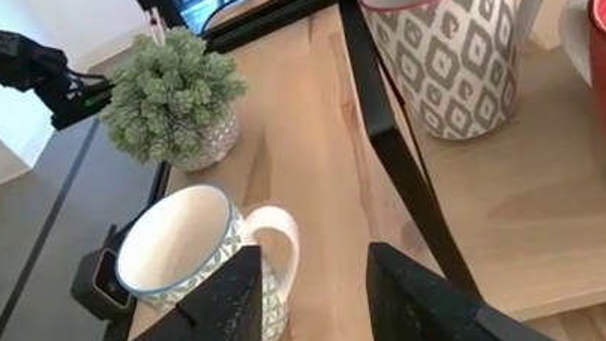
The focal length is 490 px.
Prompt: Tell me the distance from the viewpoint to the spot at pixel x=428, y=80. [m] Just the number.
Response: 0.304

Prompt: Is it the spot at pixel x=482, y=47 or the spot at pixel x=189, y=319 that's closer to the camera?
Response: spot at pixel x=189, y=319

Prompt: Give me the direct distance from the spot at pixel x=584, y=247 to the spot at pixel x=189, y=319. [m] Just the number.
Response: 0.246

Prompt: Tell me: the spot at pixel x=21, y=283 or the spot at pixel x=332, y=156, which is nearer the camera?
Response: spot at pixel x=332, y=156

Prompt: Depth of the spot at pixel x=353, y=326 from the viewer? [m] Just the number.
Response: 0.327

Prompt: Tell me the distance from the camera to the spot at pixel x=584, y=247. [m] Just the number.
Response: 0.256

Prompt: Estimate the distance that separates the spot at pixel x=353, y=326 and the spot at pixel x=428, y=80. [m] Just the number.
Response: 0.166

